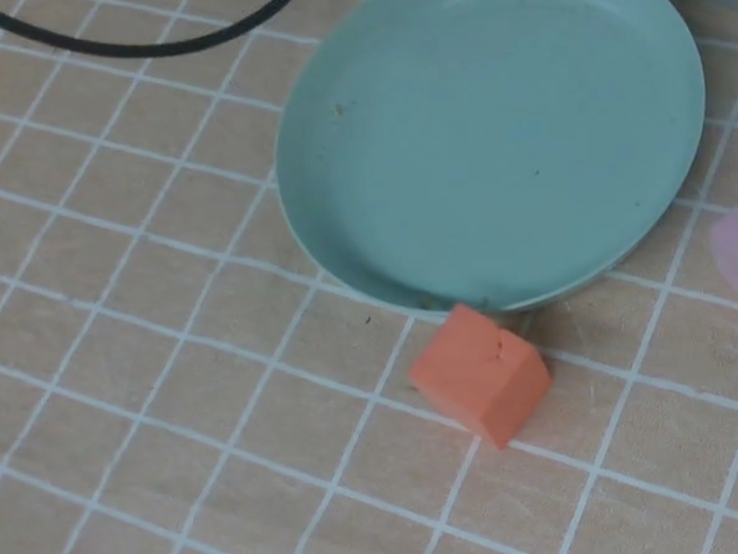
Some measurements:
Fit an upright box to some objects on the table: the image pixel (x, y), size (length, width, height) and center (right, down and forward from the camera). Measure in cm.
orange block: [478, 374]; [4.0, 3.8, 3.4]; [4.4, 4.2, 42.1] cm

